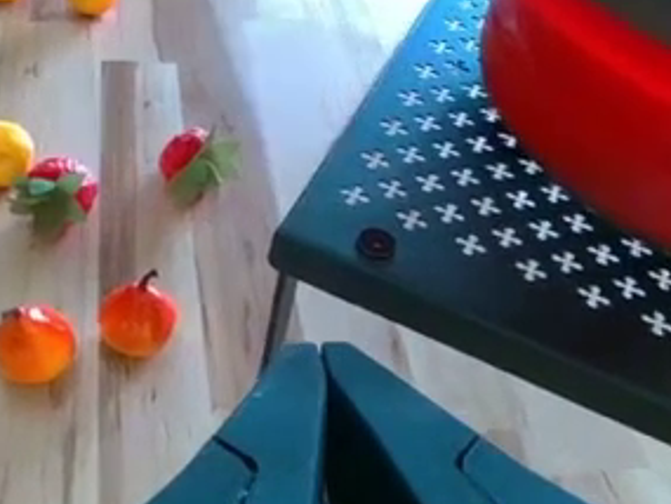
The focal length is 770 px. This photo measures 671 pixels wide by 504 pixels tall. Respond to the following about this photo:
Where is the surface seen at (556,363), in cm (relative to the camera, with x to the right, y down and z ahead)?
(5.0, 2.6, 18.1)

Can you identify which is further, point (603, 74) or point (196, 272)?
point (196, 272)

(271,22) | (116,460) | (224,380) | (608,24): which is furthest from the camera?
(271,22)

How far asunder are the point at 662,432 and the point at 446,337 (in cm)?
5.2

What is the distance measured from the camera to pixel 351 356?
0.101 meters

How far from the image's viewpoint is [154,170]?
383mm

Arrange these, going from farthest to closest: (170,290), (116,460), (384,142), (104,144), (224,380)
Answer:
(104,144)
(170,290)
(224,380)
(116,460)
(384,142)

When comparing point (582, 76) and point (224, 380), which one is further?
point (224, 380)

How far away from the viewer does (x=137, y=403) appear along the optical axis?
0.974 ft

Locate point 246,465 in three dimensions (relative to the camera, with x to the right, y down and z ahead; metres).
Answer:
(-0.008, 0.019, 0.068)

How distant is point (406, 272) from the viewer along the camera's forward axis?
18.6 cm

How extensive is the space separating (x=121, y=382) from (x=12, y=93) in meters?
0.195

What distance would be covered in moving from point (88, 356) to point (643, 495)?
0.751ft

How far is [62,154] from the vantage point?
378 mm

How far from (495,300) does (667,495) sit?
18.1 centimetres

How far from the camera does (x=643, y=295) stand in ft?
0.649

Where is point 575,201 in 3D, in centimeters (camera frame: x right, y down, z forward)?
(6.5, -1.4, 21.6)

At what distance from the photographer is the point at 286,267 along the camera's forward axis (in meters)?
0.192

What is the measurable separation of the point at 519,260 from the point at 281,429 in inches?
5.17

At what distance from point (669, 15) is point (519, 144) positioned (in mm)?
75

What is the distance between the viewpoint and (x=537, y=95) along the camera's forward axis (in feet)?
0.629

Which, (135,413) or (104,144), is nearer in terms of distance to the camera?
(135,413)

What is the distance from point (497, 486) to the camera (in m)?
0.066
